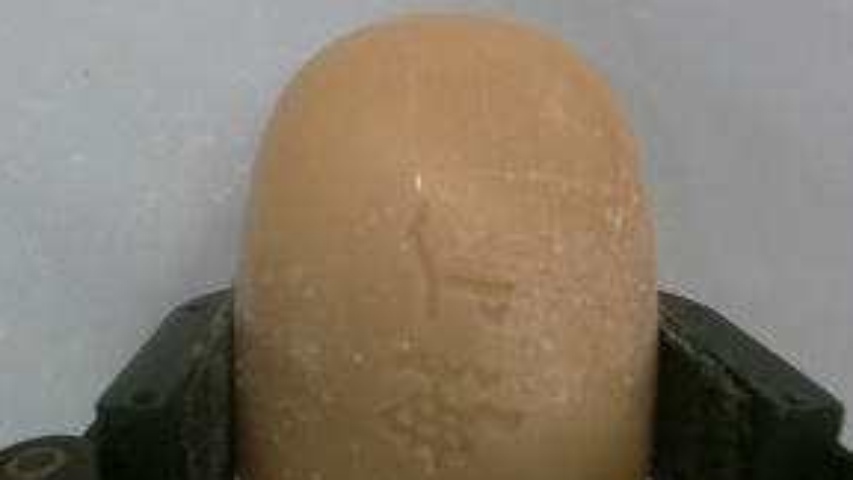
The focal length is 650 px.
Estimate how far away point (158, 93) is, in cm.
11.1
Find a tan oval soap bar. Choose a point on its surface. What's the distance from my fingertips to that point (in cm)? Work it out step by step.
Where the fingertips would meet: pixel (434, 339), depth ≈ 11.2 cm
Tan oval soap bar: pixel (448, 277), depth ≈ 7.2 cm
Forward = object depth − fingertip depth = 7.2 − 11.2 = -4.0 cm
Right of the fingertips ≈ -0.2 cm
Down from the fingertips ≈ -0.9 cm
Distance = √(forward² + right² + down²) = √((-4.0)² + (-0.2)² + (-0.9)²) = 4.1 cm
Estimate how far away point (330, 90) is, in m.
0.081
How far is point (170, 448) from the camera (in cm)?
6.6
